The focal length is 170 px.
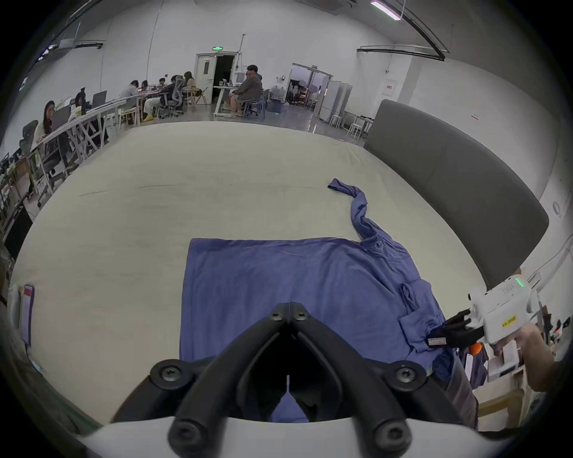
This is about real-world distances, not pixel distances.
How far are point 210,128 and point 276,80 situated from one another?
6.304 meters

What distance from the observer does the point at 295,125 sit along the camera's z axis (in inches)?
159.31

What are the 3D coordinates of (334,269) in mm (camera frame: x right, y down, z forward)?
(94, 79, 318)

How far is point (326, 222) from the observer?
1.406ft

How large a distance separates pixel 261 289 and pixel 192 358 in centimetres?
15.4

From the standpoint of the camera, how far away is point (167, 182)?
1.332 ft

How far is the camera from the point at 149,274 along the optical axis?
22.6cm

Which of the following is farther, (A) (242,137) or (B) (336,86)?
(B) (336,86)

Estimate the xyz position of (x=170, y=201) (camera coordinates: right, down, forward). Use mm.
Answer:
(-290, -70, 358)

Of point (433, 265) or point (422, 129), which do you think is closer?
point (433, 265)

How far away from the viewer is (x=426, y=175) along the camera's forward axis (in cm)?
79.0

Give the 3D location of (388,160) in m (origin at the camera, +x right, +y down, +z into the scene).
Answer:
(0.782, -0.530, 1.087)

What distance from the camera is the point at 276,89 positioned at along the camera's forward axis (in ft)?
15.463

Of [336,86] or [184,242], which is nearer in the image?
[184,242]

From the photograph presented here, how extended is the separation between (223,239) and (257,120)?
14.083 feet

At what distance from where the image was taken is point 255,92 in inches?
116.32

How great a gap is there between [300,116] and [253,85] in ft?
10.007

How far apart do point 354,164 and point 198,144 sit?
2.624ft

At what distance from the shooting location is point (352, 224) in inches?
17.56

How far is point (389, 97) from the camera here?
4995 millimetres

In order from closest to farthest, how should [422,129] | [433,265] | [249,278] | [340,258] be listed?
1. [249,278]
2. [340,258]
3. [433,265]
4. [422,129]

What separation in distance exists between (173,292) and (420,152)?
1.333 m

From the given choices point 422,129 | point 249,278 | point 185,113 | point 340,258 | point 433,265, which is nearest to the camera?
point 249,278
